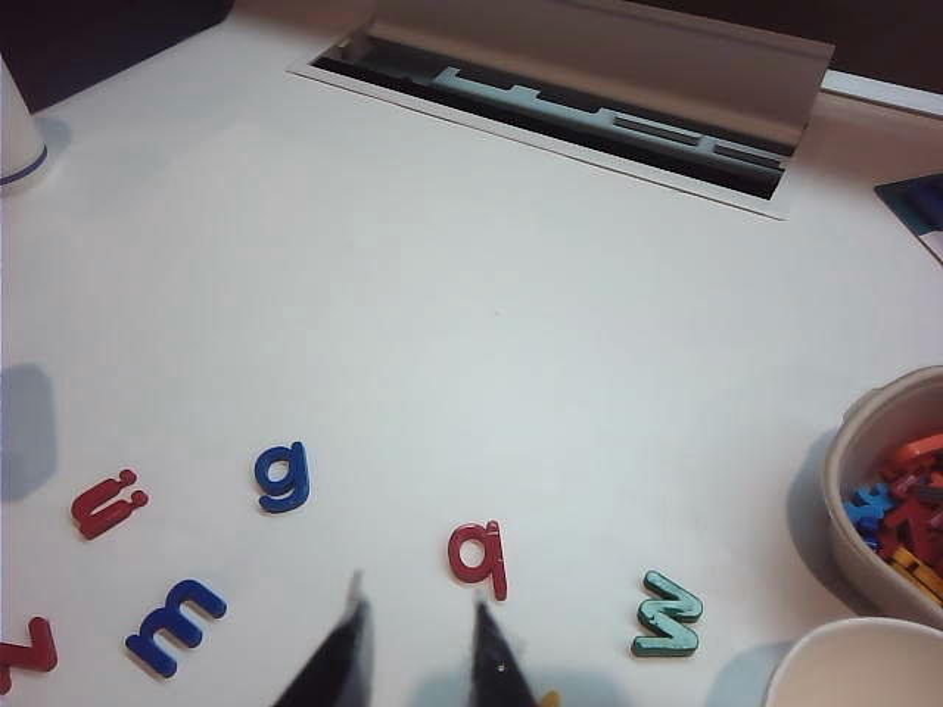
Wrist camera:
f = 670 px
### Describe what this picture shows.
A gripper is over a white tabletop scattered with colorful plastic letters, with containers at the right and an open rectangular slot at the back.

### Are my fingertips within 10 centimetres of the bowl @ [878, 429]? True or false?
false

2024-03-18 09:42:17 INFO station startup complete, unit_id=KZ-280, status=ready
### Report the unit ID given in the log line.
KZ-280

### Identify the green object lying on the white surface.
A letter w.

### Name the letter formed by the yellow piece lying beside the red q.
The piece beside it is a blue g.

